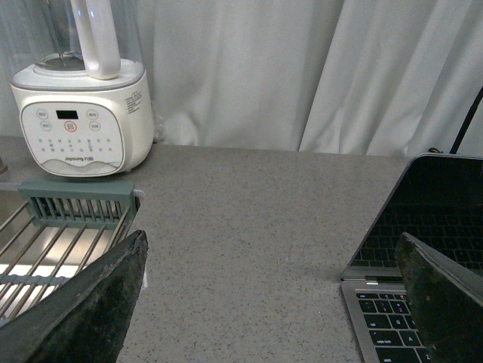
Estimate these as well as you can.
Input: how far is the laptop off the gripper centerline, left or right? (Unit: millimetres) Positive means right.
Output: 157
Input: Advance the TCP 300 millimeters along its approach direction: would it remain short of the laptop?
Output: No
